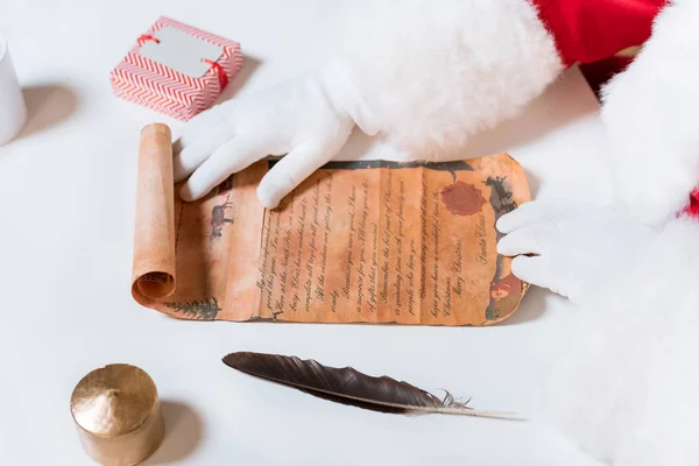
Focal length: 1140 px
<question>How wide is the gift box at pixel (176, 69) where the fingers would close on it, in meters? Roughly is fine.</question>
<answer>roughly 0.11 m</answer>
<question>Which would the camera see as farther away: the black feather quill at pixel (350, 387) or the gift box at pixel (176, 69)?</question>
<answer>the gift box</answer>
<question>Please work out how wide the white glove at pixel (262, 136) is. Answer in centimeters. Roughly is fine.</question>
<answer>roughly 11 cm</answer>
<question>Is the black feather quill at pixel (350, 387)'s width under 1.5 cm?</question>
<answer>no</answer>
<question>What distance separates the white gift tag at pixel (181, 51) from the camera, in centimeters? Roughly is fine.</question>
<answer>roughly 125 cm</answer>
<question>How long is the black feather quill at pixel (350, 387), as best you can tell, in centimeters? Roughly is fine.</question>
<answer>roughly 26 cm</answer>
